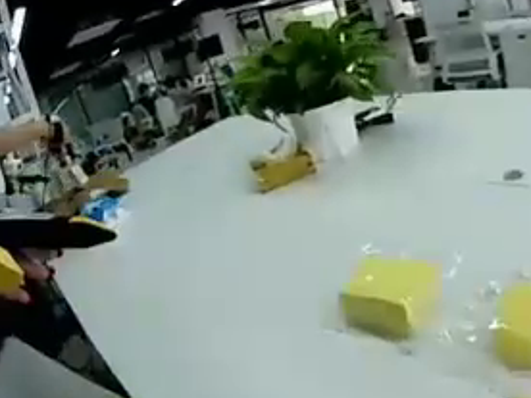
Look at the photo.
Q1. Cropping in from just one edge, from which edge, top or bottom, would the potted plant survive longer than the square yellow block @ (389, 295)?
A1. bottom

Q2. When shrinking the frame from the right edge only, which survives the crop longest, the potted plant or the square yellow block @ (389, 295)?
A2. the potted plant

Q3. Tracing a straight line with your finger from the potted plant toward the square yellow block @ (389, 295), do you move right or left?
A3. right

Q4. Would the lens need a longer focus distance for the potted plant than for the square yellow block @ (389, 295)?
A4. yes

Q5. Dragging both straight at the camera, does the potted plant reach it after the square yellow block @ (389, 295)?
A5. yes

